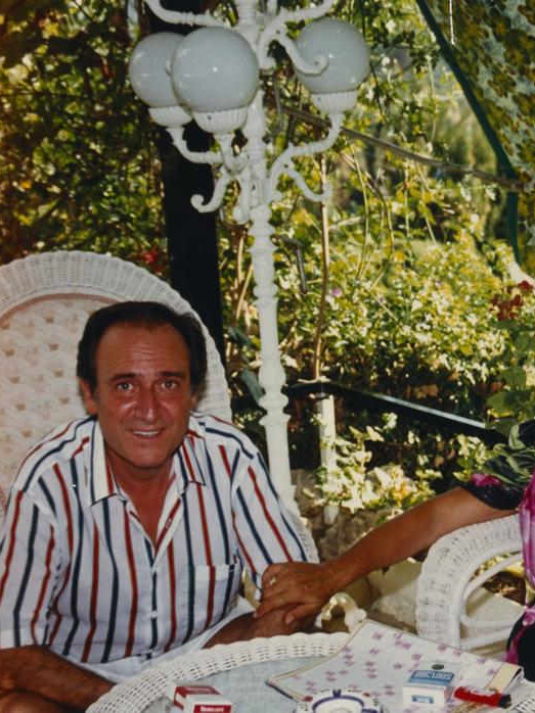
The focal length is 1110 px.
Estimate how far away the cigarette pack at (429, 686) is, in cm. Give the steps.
Edge pixels: (402, 686), (454, 686)
Actual span ~ 7.0 cm
Apparent span = 454 - 402 = 52 px
Depth = focal length * actual span / apparent span = 1110 * 7.0 / 52 = 149.4 cm
